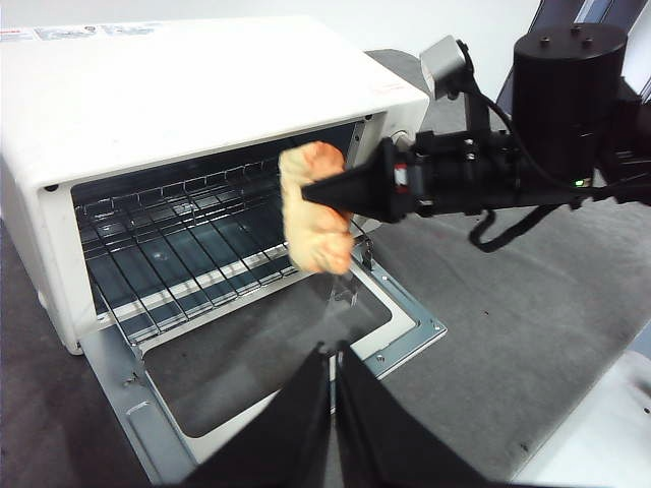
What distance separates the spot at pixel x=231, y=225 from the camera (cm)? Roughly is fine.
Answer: 53 cm
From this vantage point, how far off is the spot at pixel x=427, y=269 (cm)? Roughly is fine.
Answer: 58 cm
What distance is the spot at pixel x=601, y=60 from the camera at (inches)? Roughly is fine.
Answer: 10 in
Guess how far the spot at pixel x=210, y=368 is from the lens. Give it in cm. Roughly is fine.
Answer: 42 cm
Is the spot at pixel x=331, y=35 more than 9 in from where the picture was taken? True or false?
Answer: True
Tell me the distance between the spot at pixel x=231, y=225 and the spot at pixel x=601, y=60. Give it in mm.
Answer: 388 mm
